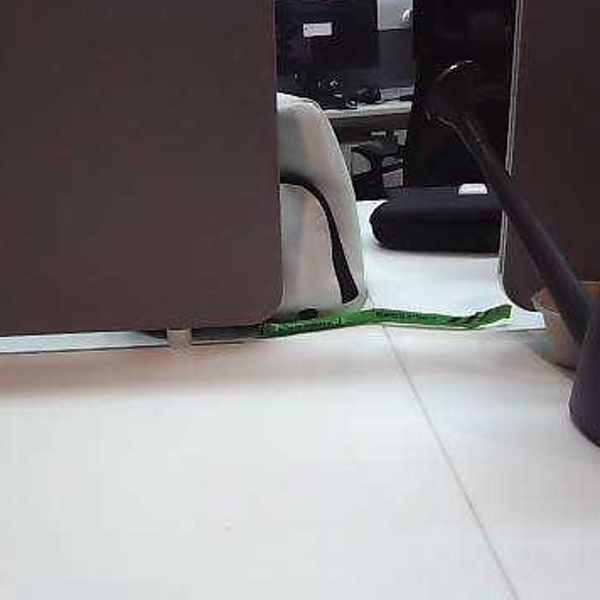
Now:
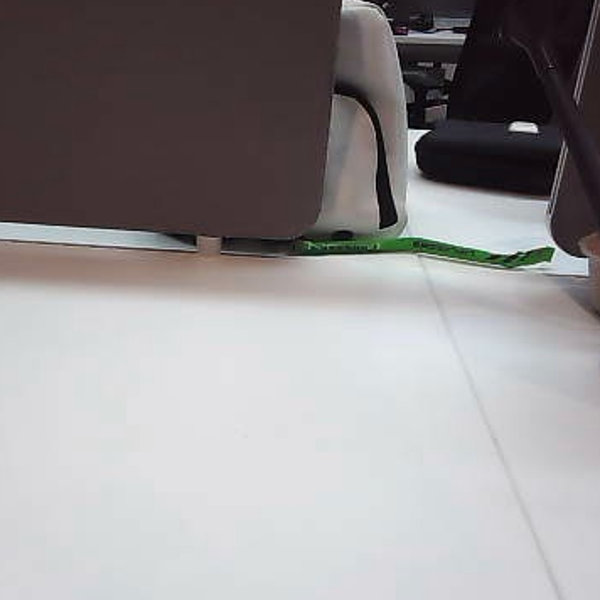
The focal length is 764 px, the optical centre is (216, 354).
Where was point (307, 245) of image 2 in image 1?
[274, 327]
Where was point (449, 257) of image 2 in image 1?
[411, 323]
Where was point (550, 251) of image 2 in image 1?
[507, 308]
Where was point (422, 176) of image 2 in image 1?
[380, 246]
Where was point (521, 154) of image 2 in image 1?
[470, 216]
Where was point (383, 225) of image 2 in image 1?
[345, 299]
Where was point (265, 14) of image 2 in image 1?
[206, 120]
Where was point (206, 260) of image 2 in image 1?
[178, 352]
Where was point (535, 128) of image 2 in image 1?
[483, 189]
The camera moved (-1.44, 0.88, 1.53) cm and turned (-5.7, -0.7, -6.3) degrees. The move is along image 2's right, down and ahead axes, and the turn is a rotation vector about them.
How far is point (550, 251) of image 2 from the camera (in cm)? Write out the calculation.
In image 1: (507, 308)
Lens distortion: small
Without the rotation = (507, 308) rotated by (5.7, 0.7, 6.3) degrees = (528, 264)
Shift in x = 528 - 550 = -22 px
Pixels from centre = 528 - 216 = 312 px
Depth = (focal length × move right - pixels from centre × move ahead) / shift = (764 × (-1.44) - 312 × 1.53) / (-22) = (-1100.16 - 477.36) / (-22) = -1577.52 / (-22) = 71.7 cm
